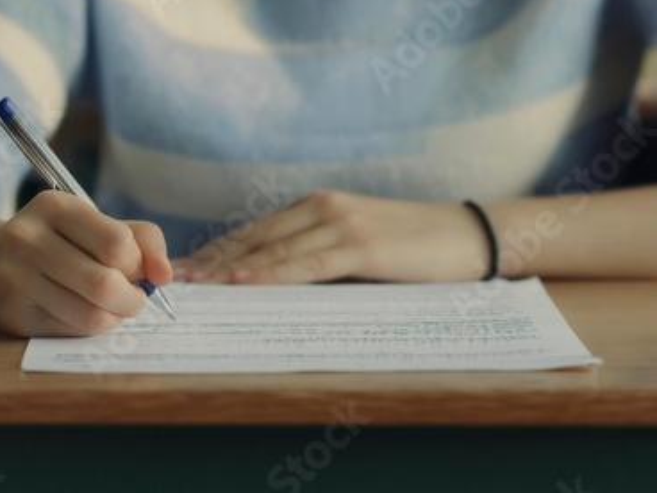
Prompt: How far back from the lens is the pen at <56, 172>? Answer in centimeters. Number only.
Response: 118.3

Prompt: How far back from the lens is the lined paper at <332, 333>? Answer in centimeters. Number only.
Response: 114.5

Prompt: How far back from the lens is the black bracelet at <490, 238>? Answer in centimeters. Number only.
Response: 133.4

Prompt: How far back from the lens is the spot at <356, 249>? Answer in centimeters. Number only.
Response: 131.5

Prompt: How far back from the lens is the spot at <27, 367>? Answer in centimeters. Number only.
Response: 109.0

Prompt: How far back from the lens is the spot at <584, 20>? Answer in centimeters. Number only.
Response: 150.8

